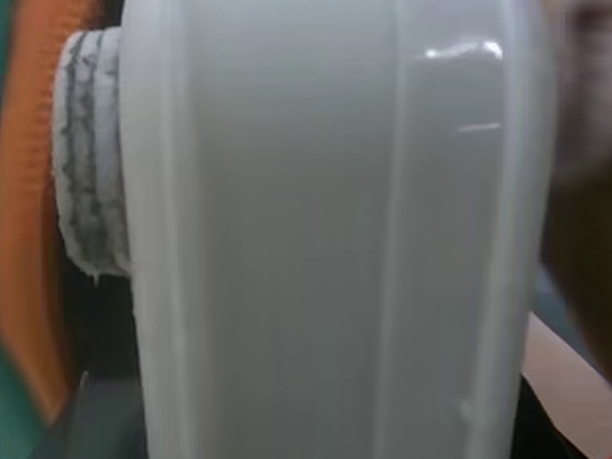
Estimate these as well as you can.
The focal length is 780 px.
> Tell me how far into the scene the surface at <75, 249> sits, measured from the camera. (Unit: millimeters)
65 mm
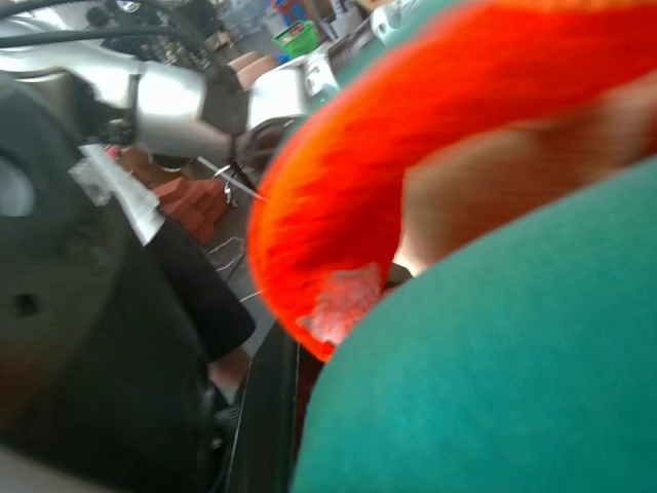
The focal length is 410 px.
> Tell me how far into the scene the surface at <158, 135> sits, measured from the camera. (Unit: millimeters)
286 mm
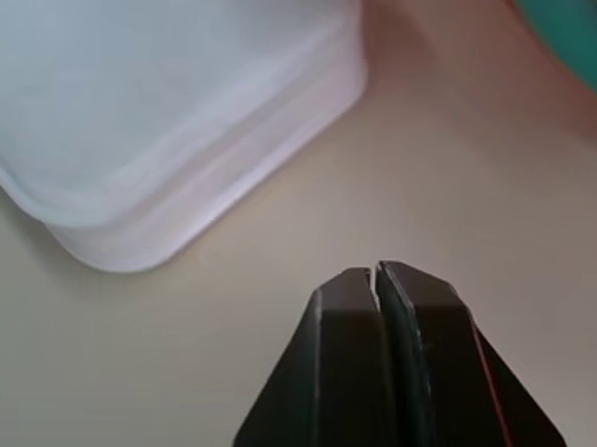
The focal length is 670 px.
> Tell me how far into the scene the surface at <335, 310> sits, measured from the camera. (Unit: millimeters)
76 mm
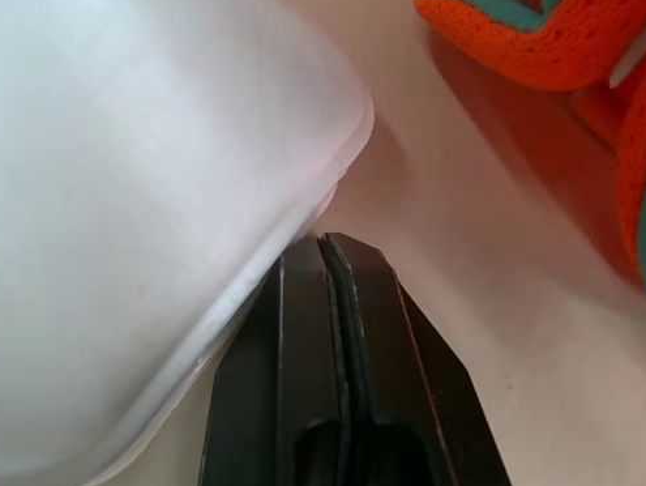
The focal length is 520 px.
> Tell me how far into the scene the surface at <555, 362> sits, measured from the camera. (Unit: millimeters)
100 mm
